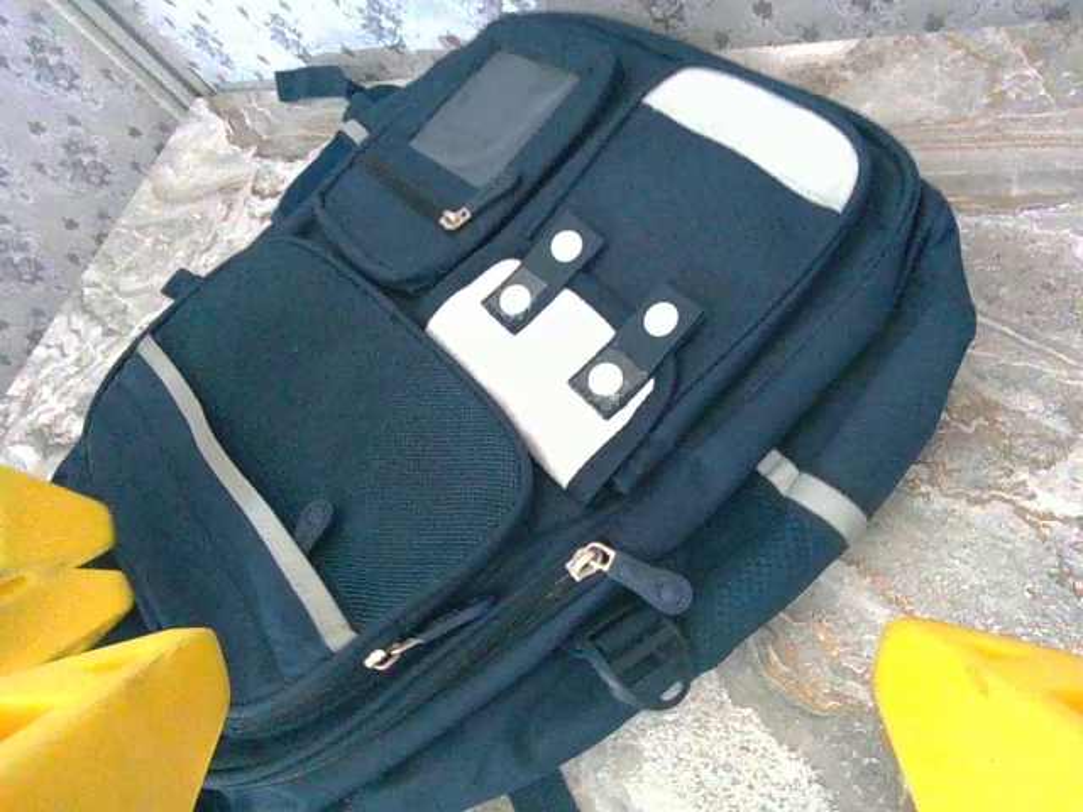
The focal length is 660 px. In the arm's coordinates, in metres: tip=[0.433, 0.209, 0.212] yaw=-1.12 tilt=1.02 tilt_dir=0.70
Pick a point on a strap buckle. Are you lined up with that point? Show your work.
Strap buckle: pixel (637, 650)
Spot straight below the gripper: (745, 730)
Offset right in the image ≈ -0.026 m
Offset up in the image ≈ 0.022 m
Image right, in the arm's axes = (cos(yaw), sin(yaw)) = (cos(-1.12), sin(-1.12)) = (0.436, -0.900)
Image up, in the arm's axes = (-sin(yaw), cos(yaw)) = (0.900, 0.436)
Move = offset right × image right + offset up × image up = -0.026 × (0.436, -0.900) + 0.022 × (0.900, 0.436) = (0.008, 0.033) m
Goal = tip + move = (0.433, 0.209) + (0.008, 0.033) = (0.441, 0.242) m
Distance to move = √(0.008² + 0.033²) = 0.034 m
Lined up (within 0.02 m)? 0.034 ≥ 0.02, so no
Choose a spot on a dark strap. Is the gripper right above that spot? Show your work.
Dark strap: pixel (550, 785)
Spot straight below the gripper: (745, 730)
Offset right in the image ≈ -0.078 m
Offset up in the image ≈ -0.018 m
Image right, in the arm's axes = (cos(yaw), sin(yaw)) = (cos(-1.12), sin(-1.12)) = (0.436, -0.900)
Image up, in the arm's axes = (-sin(yaw), cos(yaw)) = (0.900, 0.436)
Move = offset right × image right + offset up × image up = -0.078 × (0.436, -0.900) + (-0.018) × (0.900, 0.436) = (-0.050, 0.062) m
Goal = tip + move = (0.433, 0.209) + (-0.050, 0.062) = (0.383, 0.271) m
Distance to move = √((-0.050)² + 0.062²) = 0.080 m
Lined up (within 0.02 m)? 0.080 ≥ 0.02, so no
